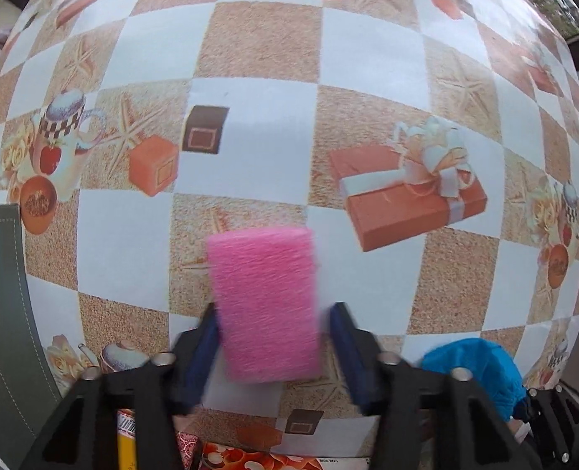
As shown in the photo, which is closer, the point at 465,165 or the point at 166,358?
the point at 166,358

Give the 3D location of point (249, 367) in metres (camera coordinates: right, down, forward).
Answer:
(-0.017, 0.059, 0.103)

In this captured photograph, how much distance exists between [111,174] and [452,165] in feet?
0.624

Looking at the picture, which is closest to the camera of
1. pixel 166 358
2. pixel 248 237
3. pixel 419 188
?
pixel 166 358

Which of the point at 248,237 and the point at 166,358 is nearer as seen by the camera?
the point at 166,358

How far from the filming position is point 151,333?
121 mm

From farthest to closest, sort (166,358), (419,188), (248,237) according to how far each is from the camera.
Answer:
(419,188) → (248,237) → (166,358)

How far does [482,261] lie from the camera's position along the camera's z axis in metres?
0.128

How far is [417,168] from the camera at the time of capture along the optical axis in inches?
4.77

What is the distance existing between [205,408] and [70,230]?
0.455ft

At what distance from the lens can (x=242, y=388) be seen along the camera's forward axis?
0.126m

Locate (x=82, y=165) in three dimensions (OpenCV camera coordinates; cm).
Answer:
(-12.1, -4.3, 11.1)

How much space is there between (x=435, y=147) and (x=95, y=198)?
0.192 m

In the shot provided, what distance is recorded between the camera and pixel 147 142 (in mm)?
113

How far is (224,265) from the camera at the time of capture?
10.0 cm

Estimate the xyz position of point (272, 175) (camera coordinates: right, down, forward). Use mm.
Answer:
(-8, -28, 118)

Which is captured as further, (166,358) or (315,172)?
(315,172)

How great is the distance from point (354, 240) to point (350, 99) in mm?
72

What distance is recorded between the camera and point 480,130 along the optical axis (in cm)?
12.1

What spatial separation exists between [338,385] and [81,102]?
0.238 metres

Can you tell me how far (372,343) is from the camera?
0.084 metres

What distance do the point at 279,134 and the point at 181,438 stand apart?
0.652 ft

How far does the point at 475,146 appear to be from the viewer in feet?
0.399
